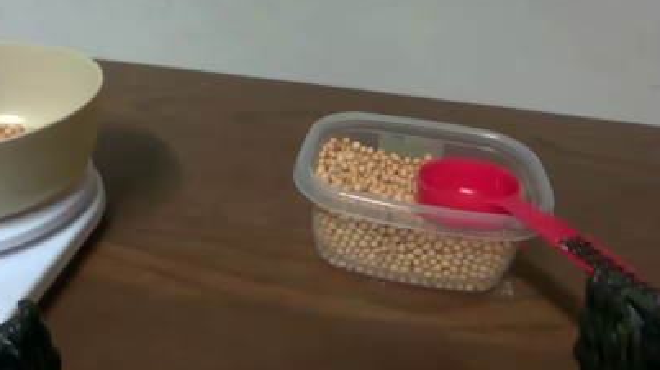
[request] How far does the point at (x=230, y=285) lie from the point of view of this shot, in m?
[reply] I'd say 0.343m.
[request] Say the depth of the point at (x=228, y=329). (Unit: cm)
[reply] 31.3cm or so.
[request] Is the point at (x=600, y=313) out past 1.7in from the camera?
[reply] Yes
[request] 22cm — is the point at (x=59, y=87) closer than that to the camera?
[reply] No
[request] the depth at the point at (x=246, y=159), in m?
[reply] Roughly 0.471m.
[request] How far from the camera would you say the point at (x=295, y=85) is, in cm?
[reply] Maybe 61.6cm.
